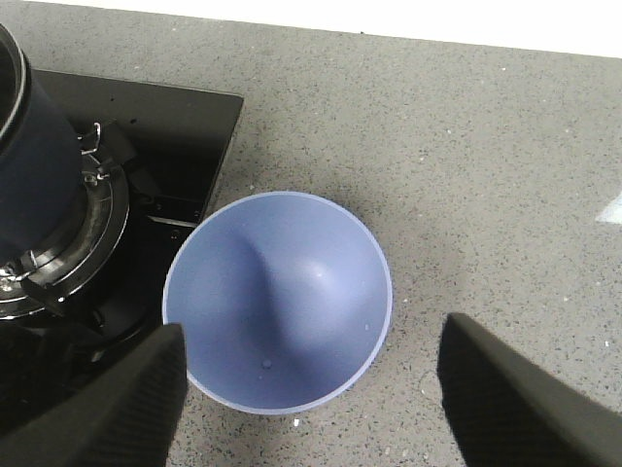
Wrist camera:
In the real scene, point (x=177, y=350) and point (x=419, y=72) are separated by 44 cm, point to point.
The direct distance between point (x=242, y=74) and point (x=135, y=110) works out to 11 cm.
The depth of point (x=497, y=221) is 40 cm.
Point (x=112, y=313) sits 38 cm from the camera.
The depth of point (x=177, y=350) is 10 cm.
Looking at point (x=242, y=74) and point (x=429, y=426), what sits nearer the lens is point (x=429, y=426).
